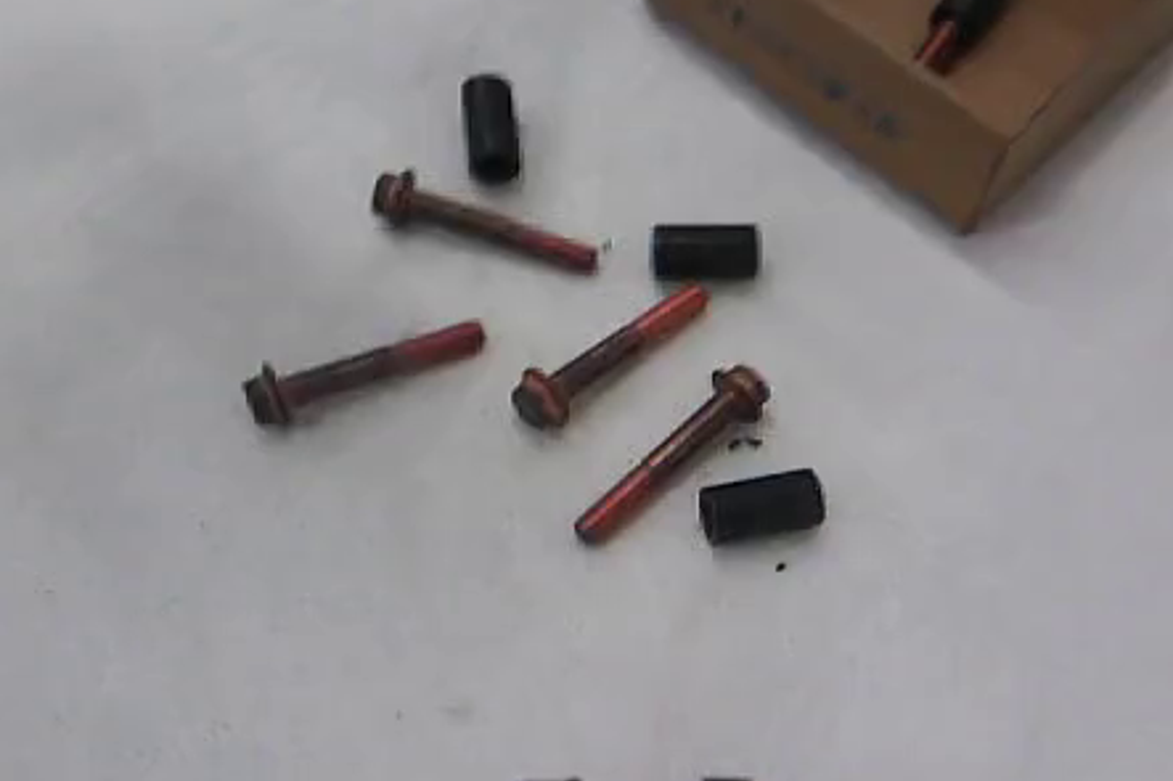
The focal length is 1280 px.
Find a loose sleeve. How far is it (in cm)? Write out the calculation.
Position in the image: (761, 506)
Opposite edges: (699, 519), (824, 496)
Size in pixels = √((824 − 699)² + (519 − 496)²) = 127 px
Actual size ≈ 3.8 cm
Depth = focal length × actual size ÷ size in pixels = 1280 × 3.8 ÷ 127 = 38.3 cm
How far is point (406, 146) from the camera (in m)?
0.44
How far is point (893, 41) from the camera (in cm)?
47.3
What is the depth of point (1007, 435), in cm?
40.8
